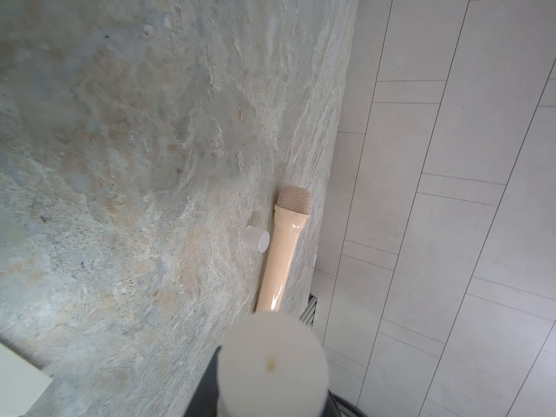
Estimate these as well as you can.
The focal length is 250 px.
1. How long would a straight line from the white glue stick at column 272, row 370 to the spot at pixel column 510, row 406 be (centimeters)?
roughly 76.5 cm
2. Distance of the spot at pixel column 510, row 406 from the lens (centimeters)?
Looks like 53.9 cm.
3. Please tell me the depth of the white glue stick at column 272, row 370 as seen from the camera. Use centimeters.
It's 5.2 cm away.
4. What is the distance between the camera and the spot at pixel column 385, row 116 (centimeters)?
It's roughly 55.3 cm from the lens.
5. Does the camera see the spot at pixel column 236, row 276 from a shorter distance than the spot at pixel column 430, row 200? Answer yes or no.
Yes
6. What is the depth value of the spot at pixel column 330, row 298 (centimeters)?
It's 68.6 cm away.
